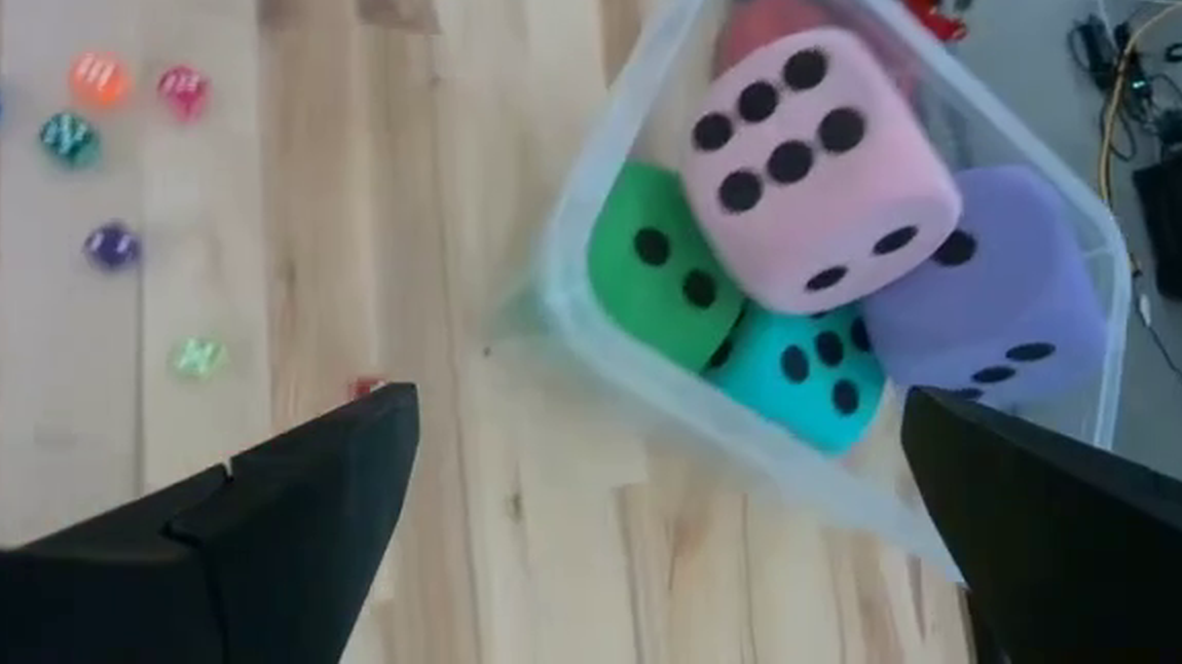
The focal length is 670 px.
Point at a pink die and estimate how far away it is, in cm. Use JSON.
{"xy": [817, 179], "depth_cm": 22.2}
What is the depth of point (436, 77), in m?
0.330
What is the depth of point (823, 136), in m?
0.222
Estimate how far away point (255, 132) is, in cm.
28.9
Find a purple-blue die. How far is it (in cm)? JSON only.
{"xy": [985, 323], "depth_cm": 24.8}
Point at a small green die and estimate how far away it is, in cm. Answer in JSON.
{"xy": [68, 136], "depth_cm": 25.3}
